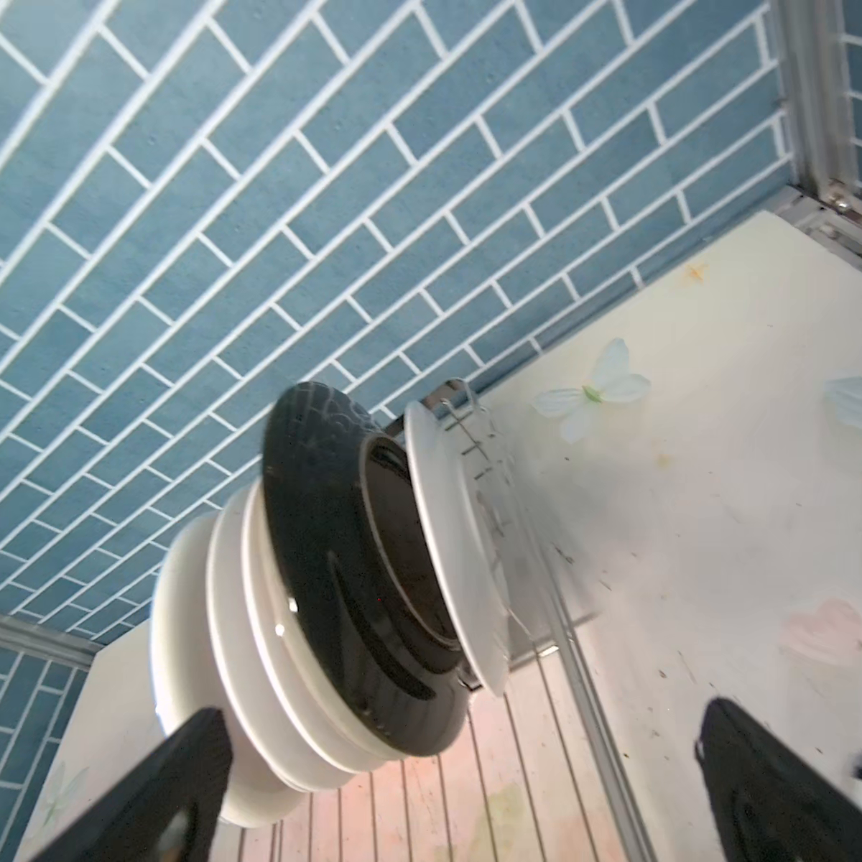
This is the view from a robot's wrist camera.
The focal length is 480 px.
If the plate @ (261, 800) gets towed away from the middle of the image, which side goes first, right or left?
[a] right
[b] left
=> b
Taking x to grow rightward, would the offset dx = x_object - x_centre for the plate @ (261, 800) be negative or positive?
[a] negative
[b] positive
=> a
